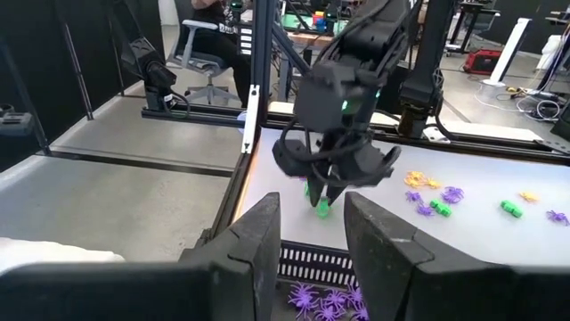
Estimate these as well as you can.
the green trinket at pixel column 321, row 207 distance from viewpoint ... 47.5 centimeters
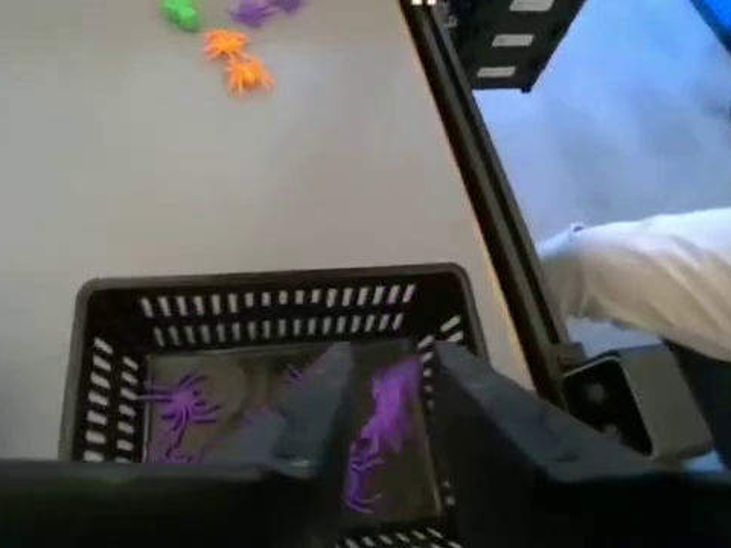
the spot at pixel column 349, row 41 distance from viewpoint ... 36.1 centimeters
